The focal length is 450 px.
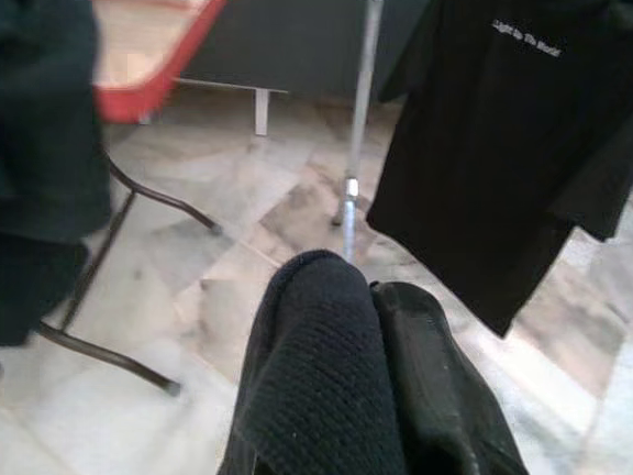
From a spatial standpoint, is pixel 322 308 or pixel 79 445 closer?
pixel 322 308

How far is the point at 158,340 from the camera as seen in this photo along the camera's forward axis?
947mm

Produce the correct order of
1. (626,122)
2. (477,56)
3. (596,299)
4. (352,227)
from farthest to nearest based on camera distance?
1. (596,299)
2. (352,227)
3. (477,56)
4. (626,122)

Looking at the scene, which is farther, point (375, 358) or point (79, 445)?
point (79, 445)

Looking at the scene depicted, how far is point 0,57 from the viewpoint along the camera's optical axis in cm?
19.2

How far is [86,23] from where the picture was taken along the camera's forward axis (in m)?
0.22

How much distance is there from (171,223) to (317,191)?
1.464 feet

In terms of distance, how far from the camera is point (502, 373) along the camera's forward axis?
3.228ft

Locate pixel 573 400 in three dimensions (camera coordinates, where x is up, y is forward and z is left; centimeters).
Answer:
(-35.7, 95.4, -56.1)

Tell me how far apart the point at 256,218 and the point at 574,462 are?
3.063 feet

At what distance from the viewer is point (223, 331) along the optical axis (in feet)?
3.22

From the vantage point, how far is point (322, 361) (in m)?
0.06

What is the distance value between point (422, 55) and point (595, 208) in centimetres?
39.5

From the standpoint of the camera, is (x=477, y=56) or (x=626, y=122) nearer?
(x=626, y=122)

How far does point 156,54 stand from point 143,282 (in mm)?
876

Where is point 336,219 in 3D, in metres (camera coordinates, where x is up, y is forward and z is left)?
(0.052, 1.305, -0.060)

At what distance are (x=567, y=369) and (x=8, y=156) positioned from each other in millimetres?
1132

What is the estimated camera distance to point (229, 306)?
1.03 meters

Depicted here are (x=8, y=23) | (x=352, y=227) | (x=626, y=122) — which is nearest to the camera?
(x=8, y=23)

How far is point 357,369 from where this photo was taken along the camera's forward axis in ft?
0.20

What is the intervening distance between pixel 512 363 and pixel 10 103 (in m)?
1.06

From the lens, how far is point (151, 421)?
83.1cm

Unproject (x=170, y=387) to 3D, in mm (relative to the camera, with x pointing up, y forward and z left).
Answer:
(-289, 857, 279)
